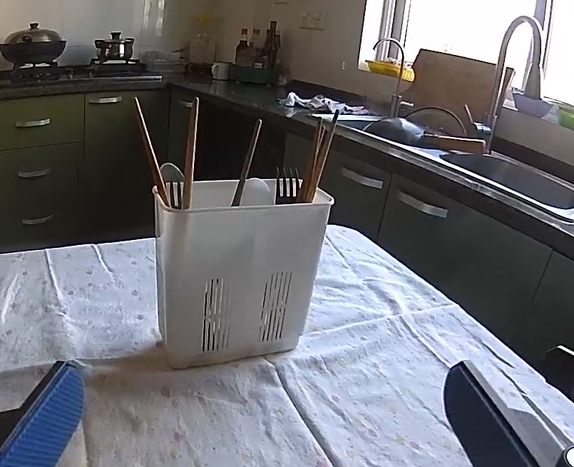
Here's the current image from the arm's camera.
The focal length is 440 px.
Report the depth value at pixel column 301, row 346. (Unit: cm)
Roughly 43.4 cm
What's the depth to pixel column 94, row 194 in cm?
Roughly 186.8 cm
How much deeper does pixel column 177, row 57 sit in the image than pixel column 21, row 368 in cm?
Roughly 194.0 cm
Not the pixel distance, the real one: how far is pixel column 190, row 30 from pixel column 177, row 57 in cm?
Roughly 22.6 cm
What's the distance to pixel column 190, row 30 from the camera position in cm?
Roughly 234.2 cm
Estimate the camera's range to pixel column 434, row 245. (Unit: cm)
Roughly 88.9 cm
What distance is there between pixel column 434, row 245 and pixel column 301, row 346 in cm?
Roughly 55.0 cm
